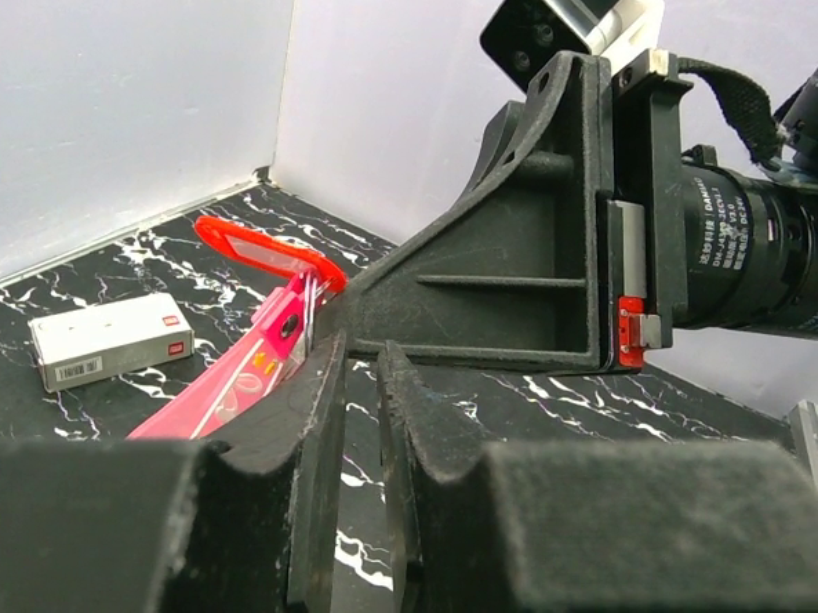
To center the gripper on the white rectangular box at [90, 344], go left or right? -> Left.
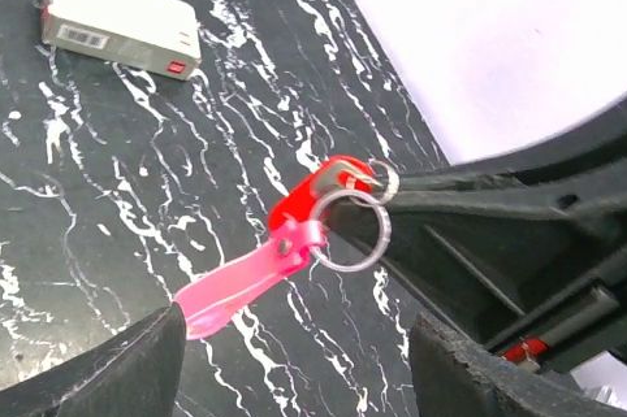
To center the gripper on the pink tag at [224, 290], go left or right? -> Left.
